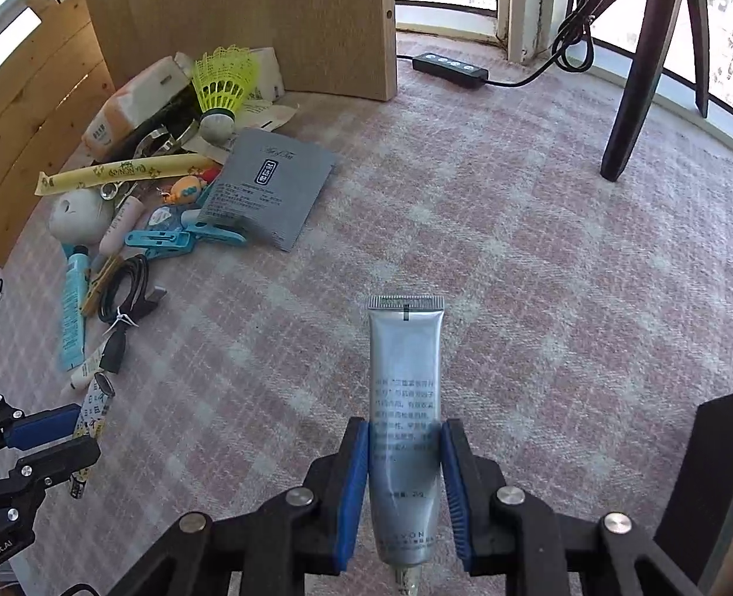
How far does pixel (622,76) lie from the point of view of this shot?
21.2 centimetres
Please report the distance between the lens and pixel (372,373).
12.5 centimetres
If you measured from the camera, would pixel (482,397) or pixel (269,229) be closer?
pixel (482,397)
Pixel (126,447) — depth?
18.5 centimetres
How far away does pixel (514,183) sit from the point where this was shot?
19.7 centimetres
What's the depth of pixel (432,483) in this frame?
10.8 centimetres
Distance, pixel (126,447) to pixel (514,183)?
29.9 centimetres
